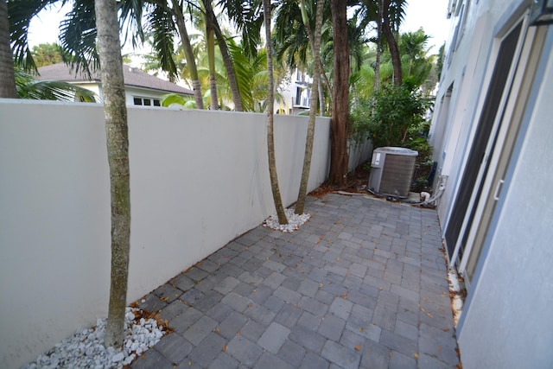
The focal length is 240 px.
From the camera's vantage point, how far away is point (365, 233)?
3.77 meters

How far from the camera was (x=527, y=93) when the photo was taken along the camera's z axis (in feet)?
6.78

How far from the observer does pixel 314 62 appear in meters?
3.68

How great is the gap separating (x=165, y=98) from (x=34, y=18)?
8937 mm

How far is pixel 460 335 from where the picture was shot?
6.29 feet

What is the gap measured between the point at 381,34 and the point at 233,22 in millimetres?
7241

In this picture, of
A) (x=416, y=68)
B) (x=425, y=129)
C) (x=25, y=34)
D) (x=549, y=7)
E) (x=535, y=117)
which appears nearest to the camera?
(x=549, y=7)

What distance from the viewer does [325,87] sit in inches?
556

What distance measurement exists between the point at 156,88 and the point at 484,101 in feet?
47.3

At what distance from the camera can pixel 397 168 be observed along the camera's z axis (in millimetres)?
5285

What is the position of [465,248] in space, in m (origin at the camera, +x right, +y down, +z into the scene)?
(2.11, 0.71, 2.69)

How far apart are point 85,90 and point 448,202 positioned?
22.4 ft

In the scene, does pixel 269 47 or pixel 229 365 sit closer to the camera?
pixel 229 365

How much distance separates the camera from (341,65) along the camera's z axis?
5.51m

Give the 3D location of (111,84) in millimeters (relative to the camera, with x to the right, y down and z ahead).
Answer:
(-943, -574, 1379)

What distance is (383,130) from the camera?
6551 mm

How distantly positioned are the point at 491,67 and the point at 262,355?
159 inches

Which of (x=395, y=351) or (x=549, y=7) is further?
(x=395, y=351)

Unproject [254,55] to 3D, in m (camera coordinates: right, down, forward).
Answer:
(-0.48, -2.82, 5.26)

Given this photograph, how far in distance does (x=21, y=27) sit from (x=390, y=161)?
606 centimetres

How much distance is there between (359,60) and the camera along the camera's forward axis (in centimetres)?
1363

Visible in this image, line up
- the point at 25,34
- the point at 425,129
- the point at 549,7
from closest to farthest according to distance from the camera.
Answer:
the point at 549,7, the point at 25,34, the point at 425,129

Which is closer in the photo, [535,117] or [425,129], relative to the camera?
[535,117]
